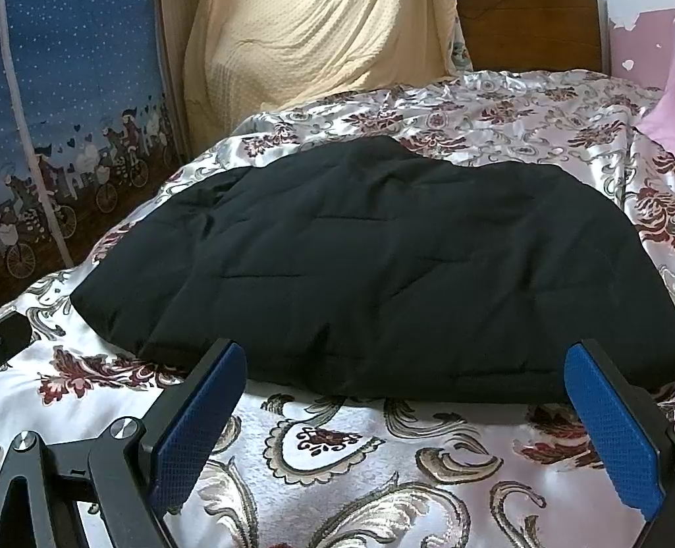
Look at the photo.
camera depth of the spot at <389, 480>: 171 mm
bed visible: Y
